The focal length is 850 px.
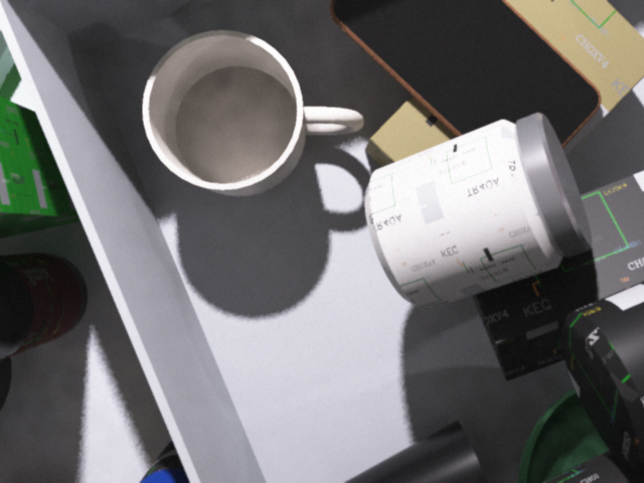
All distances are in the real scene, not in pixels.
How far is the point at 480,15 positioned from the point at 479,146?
0.368ft

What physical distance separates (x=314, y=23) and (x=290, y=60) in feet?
0.099

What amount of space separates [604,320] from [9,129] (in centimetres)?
31.5

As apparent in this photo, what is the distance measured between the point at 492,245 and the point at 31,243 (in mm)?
324

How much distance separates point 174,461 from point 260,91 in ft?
0.801

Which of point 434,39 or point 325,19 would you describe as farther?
point 325,19

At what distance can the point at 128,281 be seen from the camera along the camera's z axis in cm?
43.0

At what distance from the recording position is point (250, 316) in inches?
22.65

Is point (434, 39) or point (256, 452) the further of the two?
point (256, 452)

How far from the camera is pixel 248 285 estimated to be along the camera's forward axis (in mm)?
575

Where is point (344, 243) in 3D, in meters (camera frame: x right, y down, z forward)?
(0.015, 0.001, 0.575)

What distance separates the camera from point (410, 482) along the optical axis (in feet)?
1.688

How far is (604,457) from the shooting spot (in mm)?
450

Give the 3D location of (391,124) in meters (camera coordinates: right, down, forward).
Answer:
(0.042, -0.070, 0.506)

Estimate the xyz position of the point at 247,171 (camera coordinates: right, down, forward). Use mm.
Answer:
(-50, -47, 570)

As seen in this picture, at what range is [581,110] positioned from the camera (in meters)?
0.495

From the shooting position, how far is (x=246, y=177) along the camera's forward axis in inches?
22.45

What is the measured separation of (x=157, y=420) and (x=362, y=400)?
14.0 centimetres

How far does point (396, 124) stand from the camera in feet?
1.661

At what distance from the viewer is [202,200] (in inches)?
22.62
